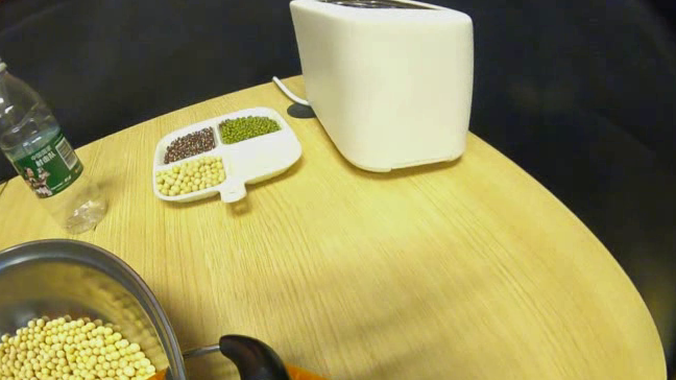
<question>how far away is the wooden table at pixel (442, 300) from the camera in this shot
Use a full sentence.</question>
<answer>From where the picture was taken, the wooden table at pixel (442, 300) is about 20.8 cm away.</answer>
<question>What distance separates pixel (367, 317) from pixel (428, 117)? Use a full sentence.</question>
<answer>The distance of pixel (367, 317) from pixel (428, 117) is about 18.2 cm.</answer>
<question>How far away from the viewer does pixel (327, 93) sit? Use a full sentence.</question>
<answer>The z-distance from the camera to pixel (327, 93) is 31.1 cm.</answer>
